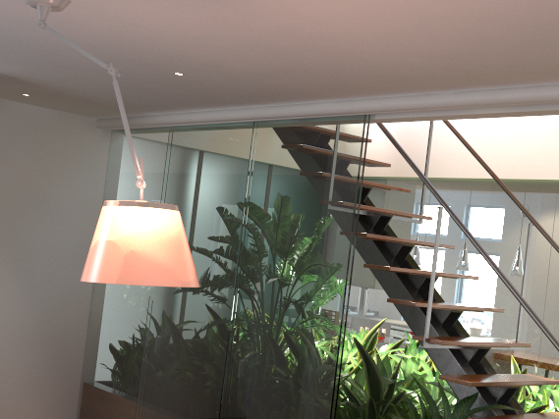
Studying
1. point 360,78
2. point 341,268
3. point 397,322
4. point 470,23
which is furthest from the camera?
point 397,322

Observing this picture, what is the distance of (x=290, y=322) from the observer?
4753 millimetres

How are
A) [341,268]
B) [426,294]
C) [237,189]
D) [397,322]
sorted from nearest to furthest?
[341,268], [426,294], [237,189], [397,322]

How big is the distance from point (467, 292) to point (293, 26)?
4.23 meters

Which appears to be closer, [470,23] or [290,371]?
[470,23]

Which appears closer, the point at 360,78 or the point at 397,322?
the point at 360,78

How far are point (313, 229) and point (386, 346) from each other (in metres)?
2.47

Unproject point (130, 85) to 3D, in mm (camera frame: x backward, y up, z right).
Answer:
(-4866, 687, -829)

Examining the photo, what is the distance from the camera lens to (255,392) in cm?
490

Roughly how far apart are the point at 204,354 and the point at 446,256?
260 cm

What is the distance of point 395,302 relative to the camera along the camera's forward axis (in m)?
4.52

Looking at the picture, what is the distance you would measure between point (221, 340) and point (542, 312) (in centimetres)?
256

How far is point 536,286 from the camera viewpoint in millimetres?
6432

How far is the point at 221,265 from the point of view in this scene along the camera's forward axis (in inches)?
208

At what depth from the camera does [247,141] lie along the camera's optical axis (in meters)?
5.24

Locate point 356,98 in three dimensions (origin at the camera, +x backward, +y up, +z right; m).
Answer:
(-4.44, 0.56, 0.39)

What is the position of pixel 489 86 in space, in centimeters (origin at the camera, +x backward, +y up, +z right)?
(-378, 53, 91)

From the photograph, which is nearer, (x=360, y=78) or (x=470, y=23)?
(x=470, y=23)

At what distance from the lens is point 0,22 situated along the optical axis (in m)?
3.66

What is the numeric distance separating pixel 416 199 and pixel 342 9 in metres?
4.70

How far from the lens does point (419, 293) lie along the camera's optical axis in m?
4.83

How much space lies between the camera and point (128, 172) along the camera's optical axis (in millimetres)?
6326

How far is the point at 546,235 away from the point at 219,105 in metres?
2.02
